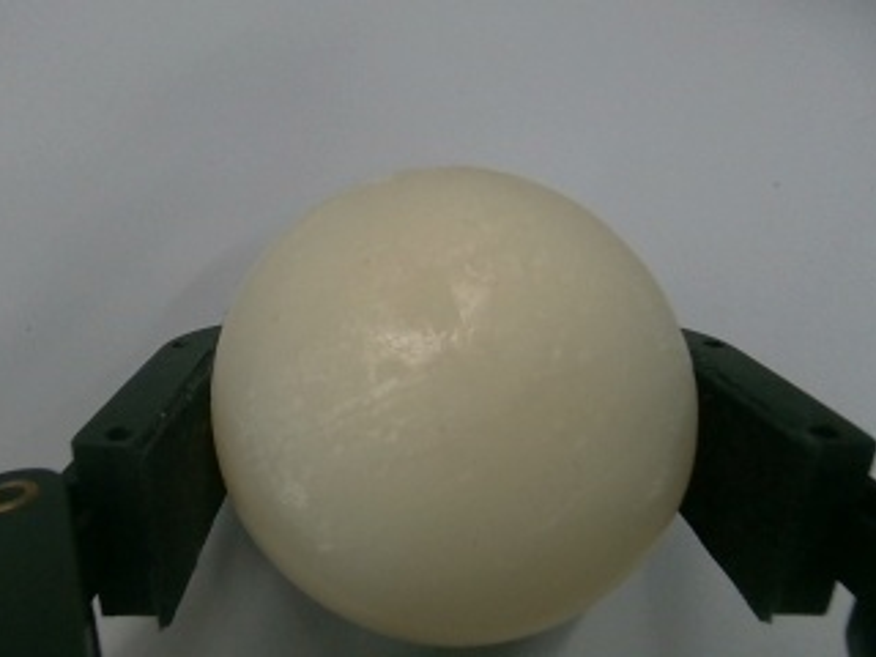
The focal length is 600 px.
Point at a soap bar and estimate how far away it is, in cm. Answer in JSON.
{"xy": [455, 390], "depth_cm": 6.3}
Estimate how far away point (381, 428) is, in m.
0.06
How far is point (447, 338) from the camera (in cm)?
6.5
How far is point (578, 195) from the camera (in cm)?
12.9
